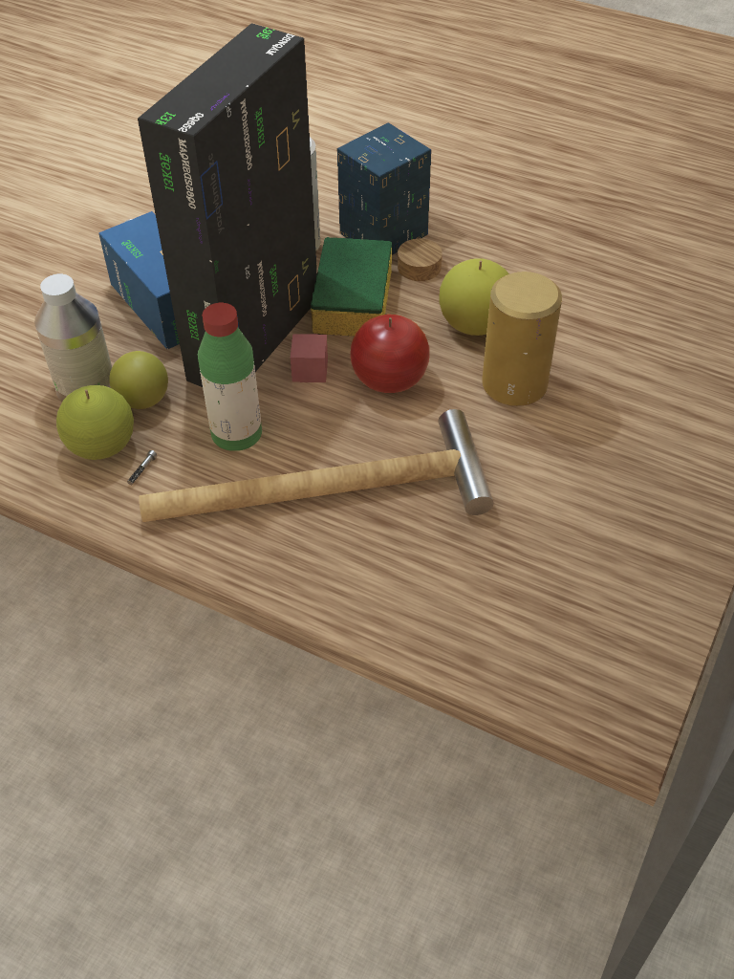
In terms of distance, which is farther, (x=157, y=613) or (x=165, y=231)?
(x=157, y=613)

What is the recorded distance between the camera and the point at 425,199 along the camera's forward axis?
124.3 centimetres

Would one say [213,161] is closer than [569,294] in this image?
Yes

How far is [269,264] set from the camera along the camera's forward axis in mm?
1085

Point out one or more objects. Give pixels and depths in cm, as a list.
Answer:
- hammer (339, 480): 102.4 cm
- box (384, 186): 118.2 cm

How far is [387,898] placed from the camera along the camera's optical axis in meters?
1.433

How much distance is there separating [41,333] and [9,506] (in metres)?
0.164

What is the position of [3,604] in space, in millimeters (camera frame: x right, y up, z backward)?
(-559, -177, -1723)

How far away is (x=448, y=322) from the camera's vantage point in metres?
1.162

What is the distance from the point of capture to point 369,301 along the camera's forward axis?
1.153 meters

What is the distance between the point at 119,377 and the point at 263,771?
690 millimetres

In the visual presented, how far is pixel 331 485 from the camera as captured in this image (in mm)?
1024

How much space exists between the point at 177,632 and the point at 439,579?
0.801m

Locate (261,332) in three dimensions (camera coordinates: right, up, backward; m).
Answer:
(-0.106, 0.158, -1.123)

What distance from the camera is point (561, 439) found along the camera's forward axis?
108.4 centimetres

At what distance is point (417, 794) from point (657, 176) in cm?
85.7

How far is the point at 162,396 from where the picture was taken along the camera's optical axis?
1.100m

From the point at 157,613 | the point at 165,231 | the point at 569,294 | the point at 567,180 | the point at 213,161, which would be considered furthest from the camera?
the point at 157,613
